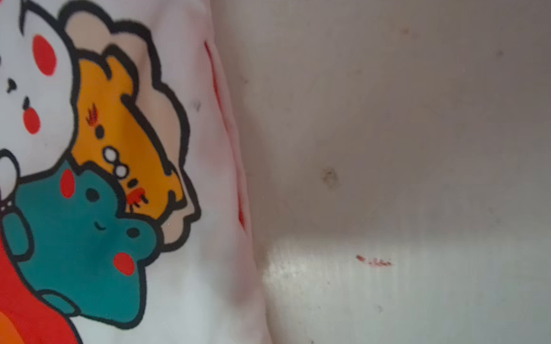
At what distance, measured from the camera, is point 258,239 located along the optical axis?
0.13 m

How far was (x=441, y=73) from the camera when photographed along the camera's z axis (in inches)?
4.80

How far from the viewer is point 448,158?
128mm

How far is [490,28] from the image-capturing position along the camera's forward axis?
0.12 meters

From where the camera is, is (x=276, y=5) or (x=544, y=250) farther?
(x=544, y=250)

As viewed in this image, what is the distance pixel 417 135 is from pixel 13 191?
6.39 inches

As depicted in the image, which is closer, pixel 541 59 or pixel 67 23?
pixel 67 23

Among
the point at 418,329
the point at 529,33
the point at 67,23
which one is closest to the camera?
the point at 67,23

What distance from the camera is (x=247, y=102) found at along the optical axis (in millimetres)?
121

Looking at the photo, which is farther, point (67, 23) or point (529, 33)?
point (529, 33)

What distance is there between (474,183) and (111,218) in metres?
0.14

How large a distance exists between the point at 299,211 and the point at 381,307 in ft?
0.17

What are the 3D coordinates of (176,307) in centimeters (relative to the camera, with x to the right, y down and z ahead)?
(-4.4, 5.7, 13.4)

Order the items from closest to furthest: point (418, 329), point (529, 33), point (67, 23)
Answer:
1. point (67, 23)
2. point (529, 33)
3. point (418, 329)

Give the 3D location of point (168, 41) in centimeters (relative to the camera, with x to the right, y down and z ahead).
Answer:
(-3.6, -4.1, 10.5)

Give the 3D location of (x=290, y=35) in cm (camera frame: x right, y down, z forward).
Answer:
(0.3, -4.3, 11.7)

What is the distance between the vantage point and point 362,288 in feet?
0.45

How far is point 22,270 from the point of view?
127mm

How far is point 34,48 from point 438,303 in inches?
7.05

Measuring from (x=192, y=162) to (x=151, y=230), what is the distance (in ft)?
0.11

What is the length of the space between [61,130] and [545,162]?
171 millimetres

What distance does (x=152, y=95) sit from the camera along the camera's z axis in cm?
10.8

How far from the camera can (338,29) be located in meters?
0.12
